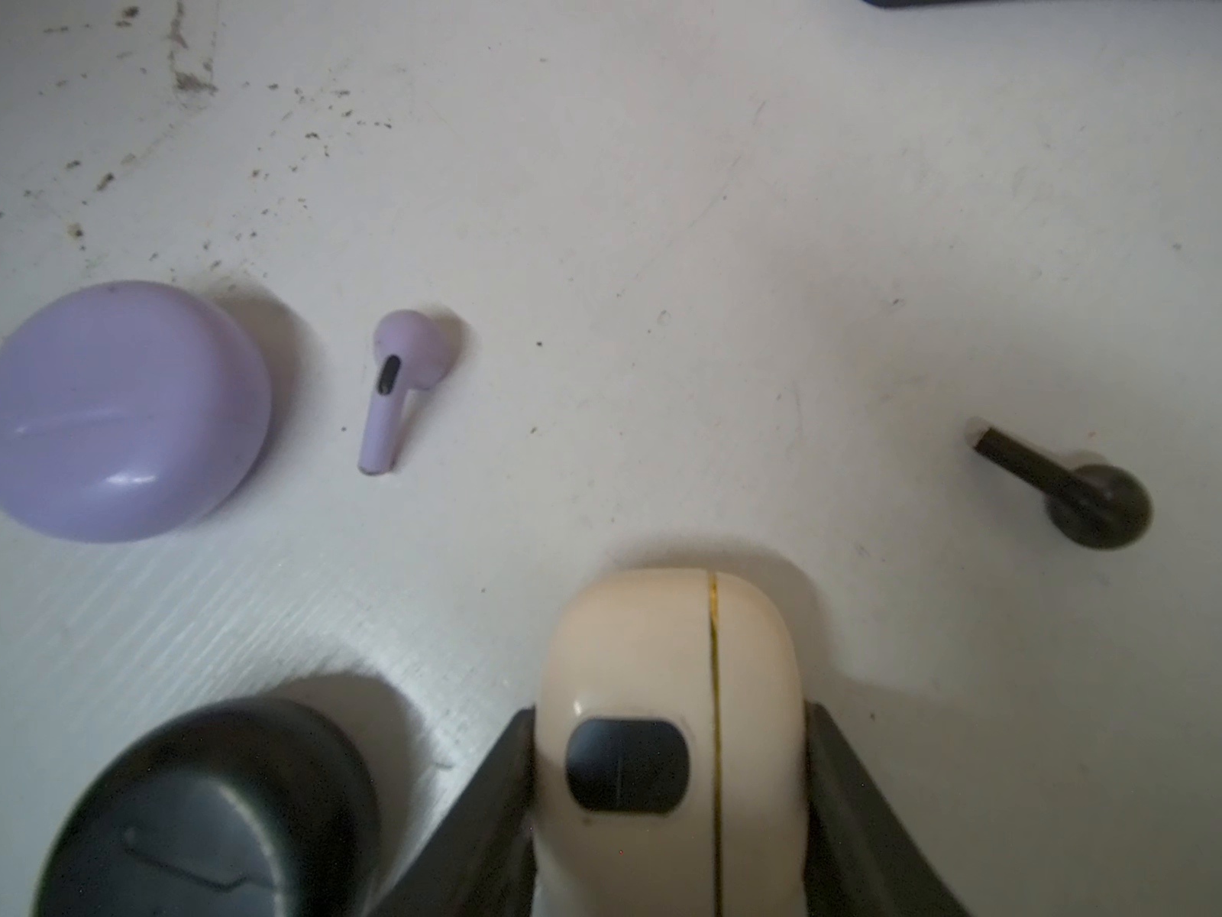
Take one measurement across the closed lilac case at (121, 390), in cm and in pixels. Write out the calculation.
Physical size ≈ 4.7 cm
Edges: (121, 281), (121, 542)
Size in the image = 542 - 281 = 261 px
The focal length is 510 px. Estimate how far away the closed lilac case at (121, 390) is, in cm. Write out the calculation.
Depth = focal length * physical size / size in the image = 510 * 4.7 / 261 = 9.2 cm
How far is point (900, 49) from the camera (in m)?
0.137
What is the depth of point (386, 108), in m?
0.132
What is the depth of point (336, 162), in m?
0.128
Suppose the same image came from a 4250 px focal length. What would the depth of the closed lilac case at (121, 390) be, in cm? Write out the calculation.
Depth = focal length * physical size / size in the image = 4250 * 4.7 / 261 = 76.5 cm
